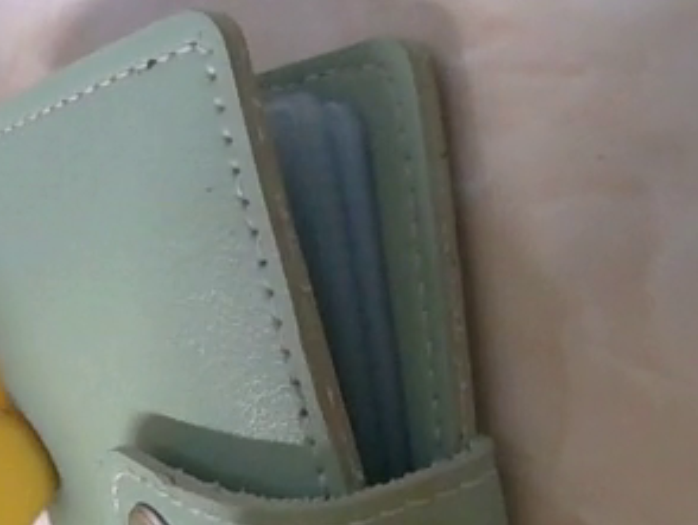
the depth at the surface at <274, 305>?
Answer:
8.8 centimetres.
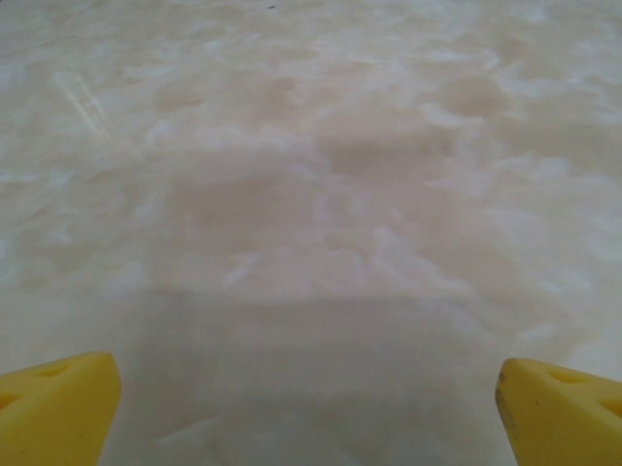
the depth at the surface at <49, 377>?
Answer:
7.8 centimetres.
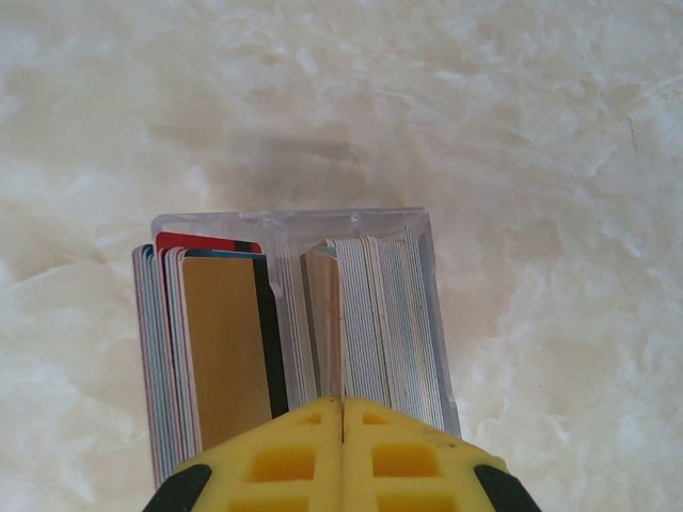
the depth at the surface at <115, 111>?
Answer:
18.1 centimetres.
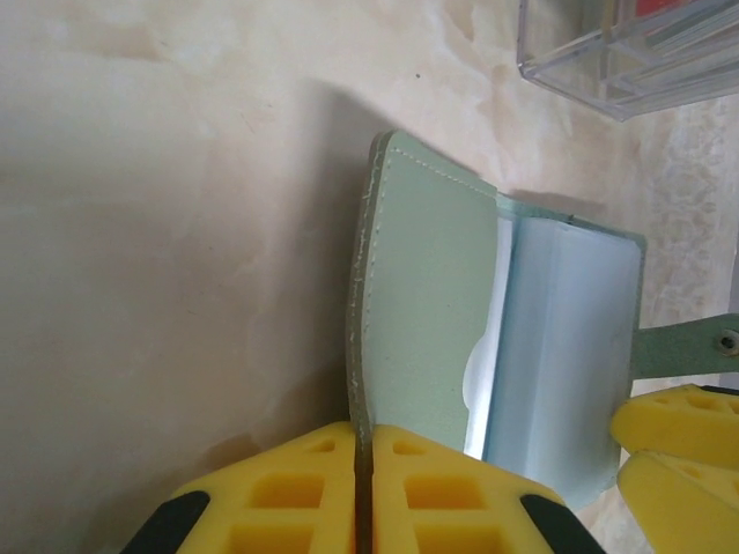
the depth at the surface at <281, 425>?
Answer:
9.1 centimetres.
